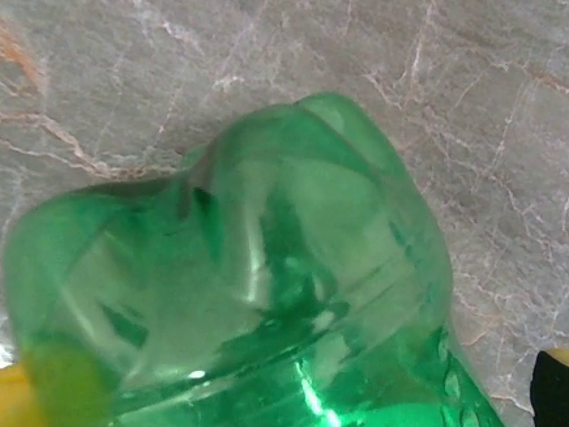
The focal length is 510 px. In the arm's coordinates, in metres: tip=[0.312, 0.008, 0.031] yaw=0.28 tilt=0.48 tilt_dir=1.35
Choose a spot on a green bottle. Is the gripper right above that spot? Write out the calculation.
Green bottle: pixel (229, 323)
Going straight down, the gripper lands at: (312, 378)
Error right in the image ≈ -0.016 m
Error up in the image ≈ 0.016 m
Image right, in the arm's axes = (cos(yaw), sin(yaw)) = (cos(0.28), sin(0.28)) = (0.961, 0.276)
Image up, in the arm's axes = (-sin(yaw), cos(yaw)) = (-0.276, 0.961)
Move = error right × image right + error up × image up = -0.016 × (0.961, 0.276) + 0.016 × (-0.276, 0.961) = (-0.020, 0.011) m
Target = tip + move = (0.312, 0.008) + (-0.020, 0.011) = (0.292, 0.019) m
Distance to move = √((-0.020)² + 0.011²) = 0.023 m
Lined up (within 0.02 m)? 0.023 ≥ 0.02, so no
